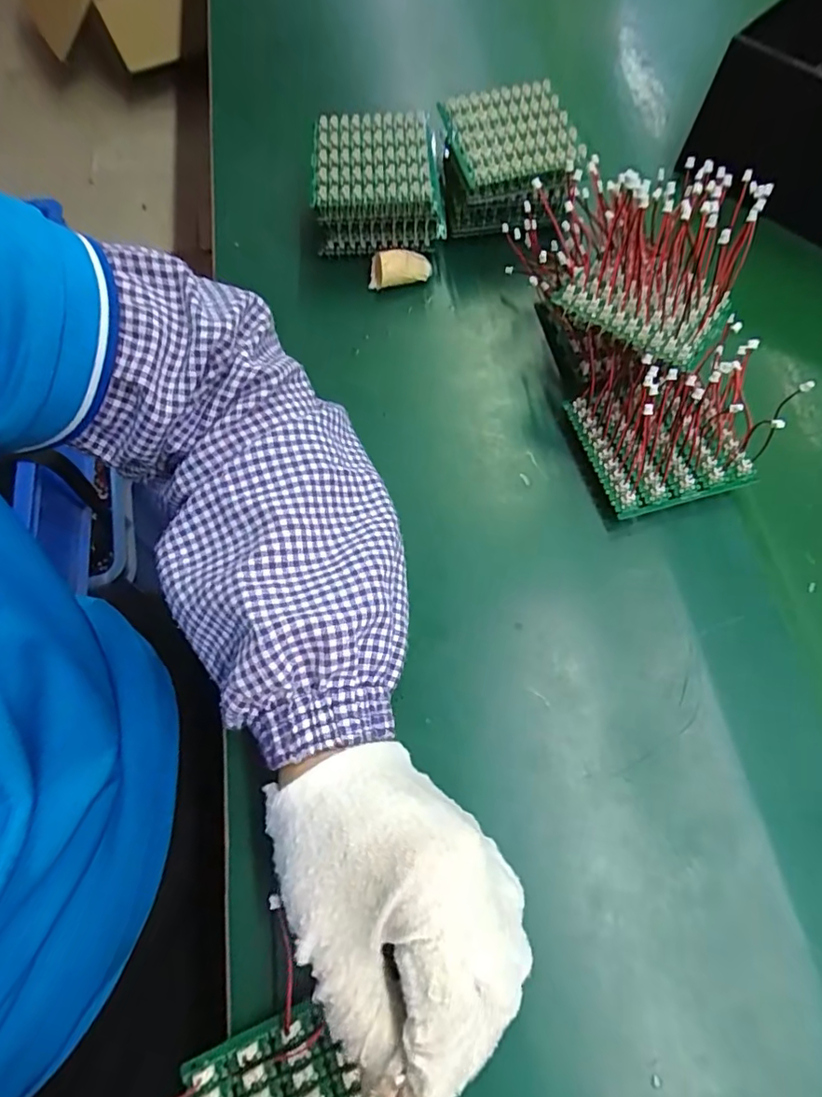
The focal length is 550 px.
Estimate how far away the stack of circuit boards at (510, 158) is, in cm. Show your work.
Edge pixels: (498, 87), (498, 232)
True size ≈ 10.5 cm
Size in the image = 232 − 87 = 145 px
Depth = focal length × true size / size in the image = 550 × 10.5 / 145 = 39.8 cm
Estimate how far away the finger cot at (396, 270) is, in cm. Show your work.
Edge pixels: (369, 276), (431, 265)
True size ≈ 4.4 cm
Size in the image = √((431 − 369)² + (276 − 265)²) = 63 px
Depth = focal length × true size / size in the image = 550 × 4.4 / 63 = 38.4 cm
